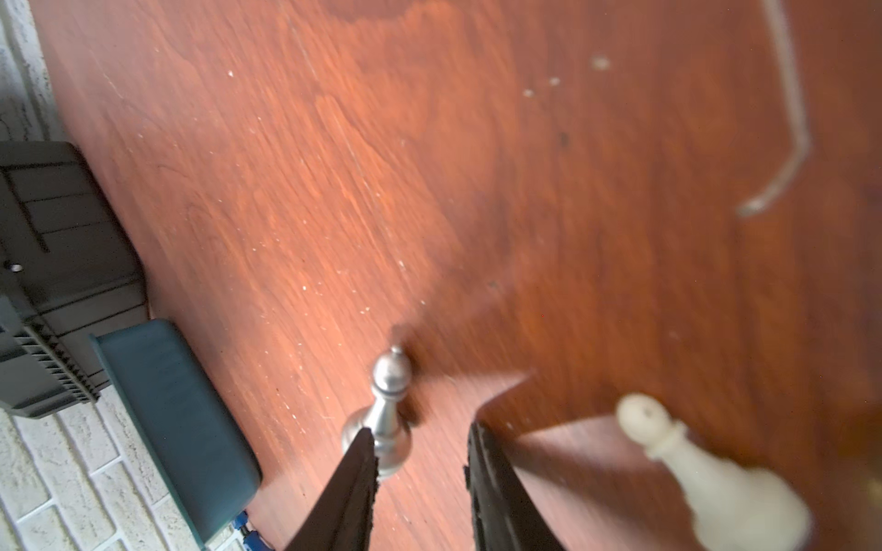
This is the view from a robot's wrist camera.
To tow the white pawn at pixel column 749, row 511 toward the nearer side edge of the picture, do you pull it left?
A. no B. yes
A
After a left-right flip of the image, is the white pawn at pixel column 749, row 511 to the right or left of the matte silver pawn at pixel column 393, row 372?
A. left B. right
A
